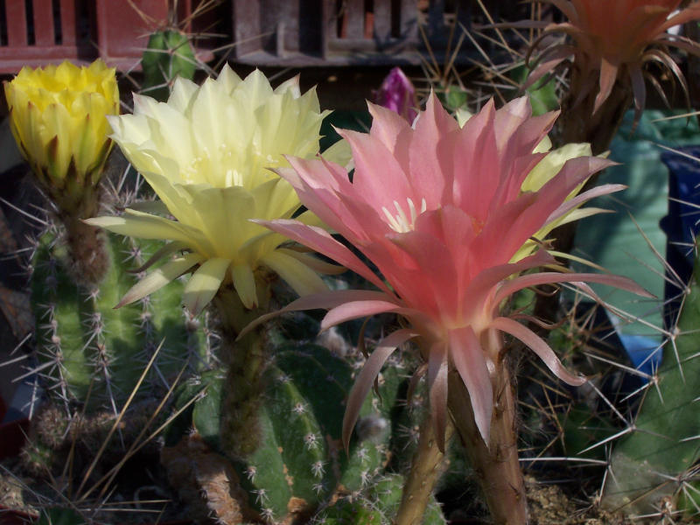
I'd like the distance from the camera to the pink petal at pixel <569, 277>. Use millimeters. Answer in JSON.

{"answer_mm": 287}

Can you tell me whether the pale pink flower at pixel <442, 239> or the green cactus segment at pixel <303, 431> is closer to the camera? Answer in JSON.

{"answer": "pale pink flower"}

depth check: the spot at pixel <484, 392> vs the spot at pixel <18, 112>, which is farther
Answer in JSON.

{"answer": "spot at pixel <18, 112>"}

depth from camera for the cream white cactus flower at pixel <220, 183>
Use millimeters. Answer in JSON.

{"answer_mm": 345}

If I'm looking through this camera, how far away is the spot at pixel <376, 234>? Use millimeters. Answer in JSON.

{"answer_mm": 285}

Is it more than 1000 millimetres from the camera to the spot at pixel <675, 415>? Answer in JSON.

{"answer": false}

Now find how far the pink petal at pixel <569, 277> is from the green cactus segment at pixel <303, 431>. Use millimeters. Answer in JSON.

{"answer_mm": 137}

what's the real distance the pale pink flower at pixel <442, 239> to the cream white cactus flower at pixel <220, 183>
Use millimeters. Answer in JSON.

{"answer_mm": 90}

